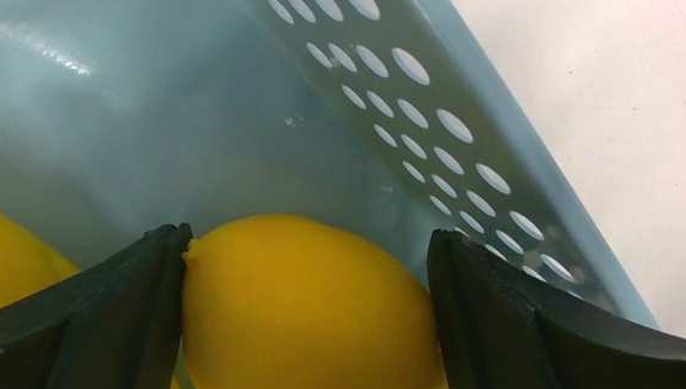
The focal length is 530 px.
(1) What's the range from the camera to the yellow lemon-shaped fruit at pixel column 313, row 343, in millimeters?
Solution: Somewhere near 114 mm.
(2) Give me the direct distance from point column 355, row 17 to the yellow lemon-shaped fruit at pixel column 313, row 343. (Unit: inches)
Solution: Around 2.7 in, point to point.
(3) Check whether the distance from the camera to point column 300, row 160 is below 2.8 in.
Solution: no
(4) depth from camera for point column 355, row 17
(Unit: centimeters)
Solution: Roughly 9.8 cm from the viewpoint.
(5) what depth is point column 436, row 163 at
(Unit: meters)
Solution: Point column 436, row 163 sits about 0.134 m away.
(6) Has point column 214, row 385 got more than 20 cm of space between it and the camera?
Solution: no
